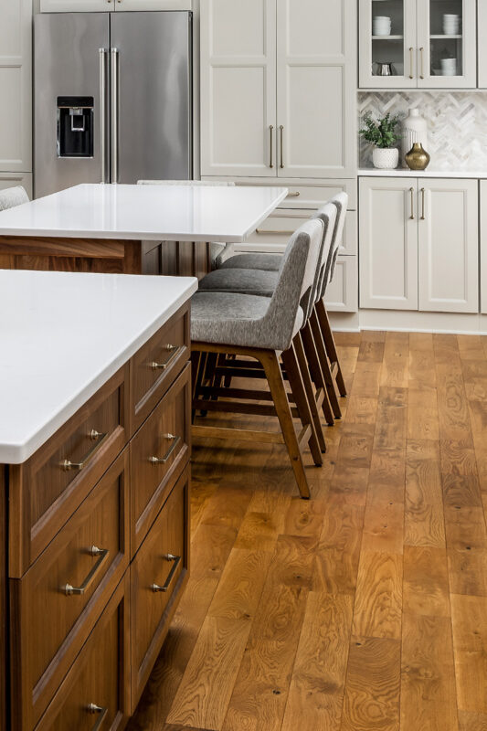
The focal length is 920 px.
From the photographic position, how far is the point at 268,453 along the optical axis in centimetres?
350

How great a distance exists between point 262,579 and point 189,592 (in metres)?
0.21

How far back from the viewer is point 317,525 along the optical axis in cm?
286

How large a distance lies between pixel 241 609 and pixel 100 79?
3841mm

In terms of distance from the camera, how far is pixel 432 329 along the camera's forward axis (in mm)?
5527

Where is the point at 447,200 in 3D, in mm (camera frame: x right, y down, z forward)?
(1181, -956, 5316)

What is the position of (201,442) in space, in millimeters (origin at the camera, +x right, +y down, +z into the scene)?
(-166, 306, 3633)

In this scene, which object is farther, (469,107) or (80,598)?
(469,107)

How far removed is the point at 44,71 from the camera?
538 cm

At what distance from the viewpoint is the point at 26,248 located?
2.93m

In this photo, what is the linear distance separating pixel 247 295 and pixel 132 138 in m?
2.27

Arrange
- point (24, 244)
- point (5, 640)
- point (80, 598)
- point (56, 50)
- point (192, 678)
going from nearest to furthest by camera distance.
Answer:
point (5, 640)
point (80, 598)
point (192, 678)
point (24, 244)
point (56, 50)

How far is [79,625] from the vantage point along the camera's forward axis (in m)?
1.38

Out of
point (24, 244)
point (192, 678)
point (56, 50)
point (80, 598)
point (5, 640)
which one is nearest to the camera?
point (5, 640)

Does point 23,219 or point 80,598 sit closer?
point 80,598

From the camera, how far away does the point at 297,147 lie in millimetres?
5332

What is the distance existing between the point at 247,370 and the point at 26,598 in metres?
2.73

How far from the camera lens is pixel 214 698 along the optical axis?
6.46 feet

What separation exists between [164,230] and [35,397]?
1669mm

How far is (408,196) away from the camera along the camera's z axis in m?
5.36

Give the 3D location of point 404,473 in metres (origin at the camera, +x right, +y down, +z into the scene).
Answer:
(0.58, 0.39, 3.29)

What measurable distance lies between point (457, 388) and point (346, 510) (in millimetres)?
1557
